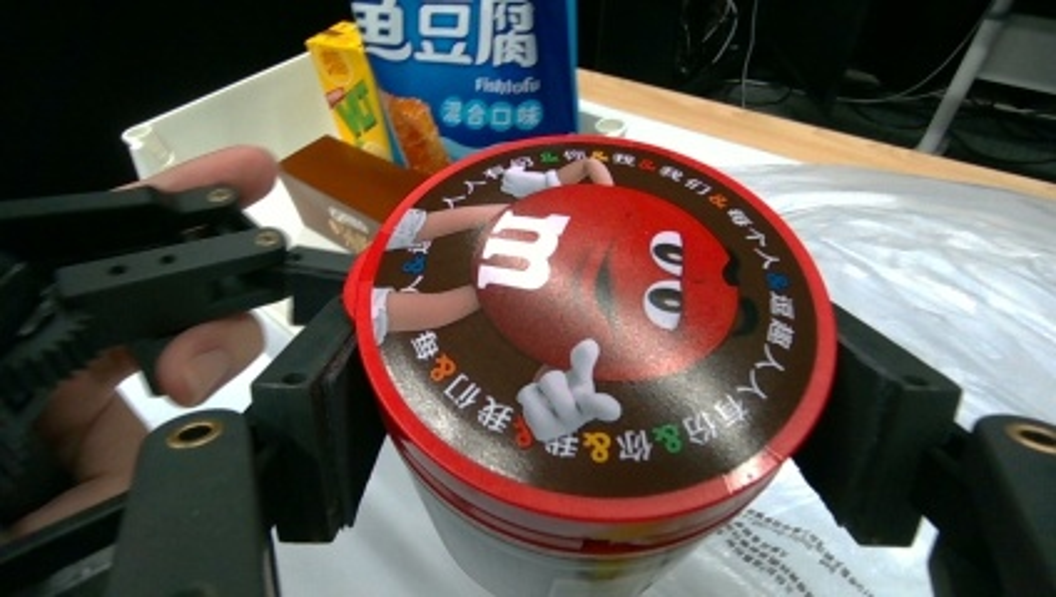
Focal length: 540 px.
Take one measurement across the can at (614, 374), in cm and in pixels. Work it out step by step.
Physical size: about 7.0 cm
Edge pixels: (499, 144), (697, 540)
Size in the image = sqrt((697 - 499)^2 + (540 - 144)^2) = 443 px
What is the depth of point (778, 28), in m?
1.69
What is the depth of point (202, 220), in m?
0.14
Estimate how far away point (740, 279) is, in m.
0.08
